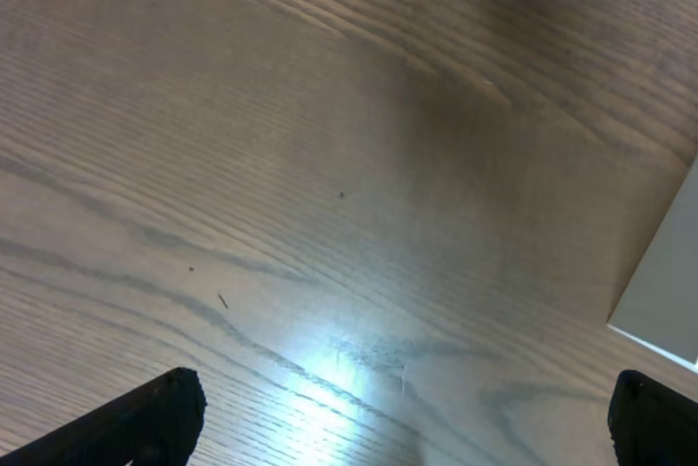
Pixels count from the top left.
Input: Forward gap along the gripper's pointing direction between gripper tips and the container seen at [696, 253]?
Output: 16.6 cm.
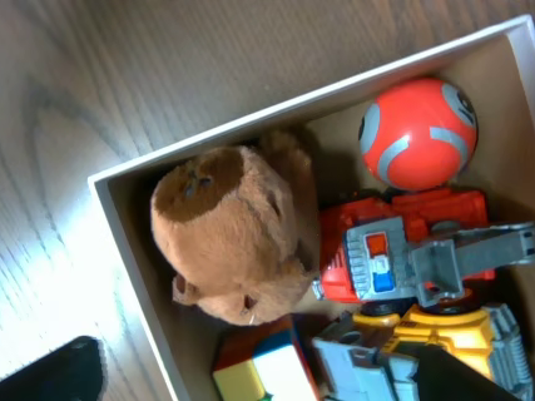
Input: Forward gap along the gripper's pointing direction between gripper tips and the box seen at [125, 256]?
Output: 8.5 cm.
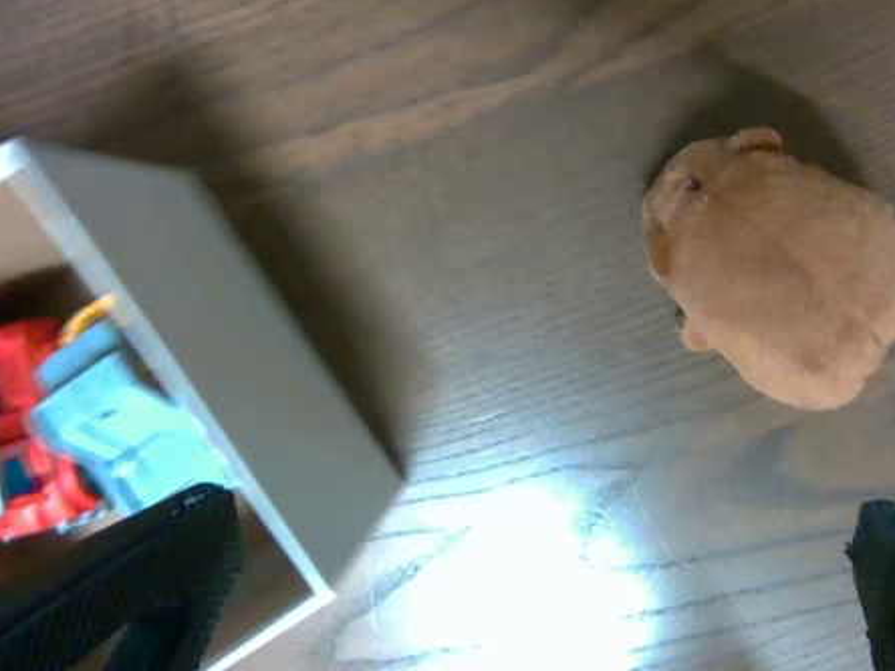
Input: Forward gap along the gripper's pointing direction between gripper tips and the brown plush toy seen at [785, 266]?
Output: 13.7 cm.
